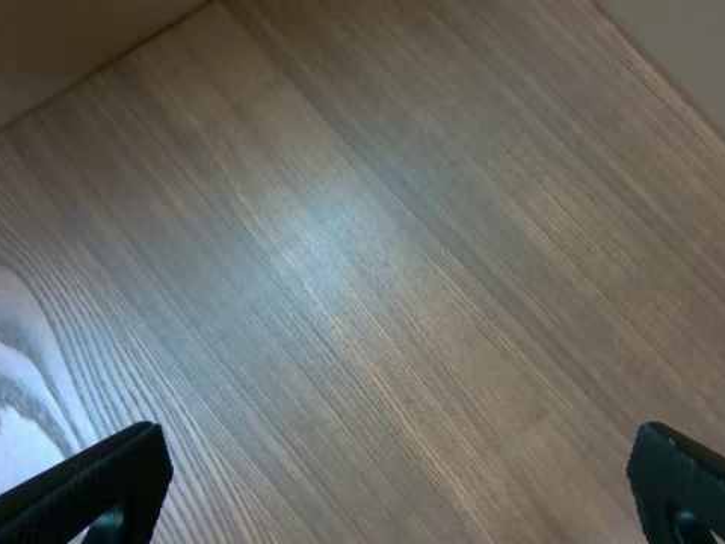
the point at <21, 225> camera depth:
0.435 m
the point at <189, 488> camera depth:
0.380 m
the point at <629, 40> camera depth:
0.444 m
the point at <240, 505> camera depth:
0.374 m
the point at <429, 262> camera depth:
0.407 m
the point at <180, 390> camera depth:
0.396 m
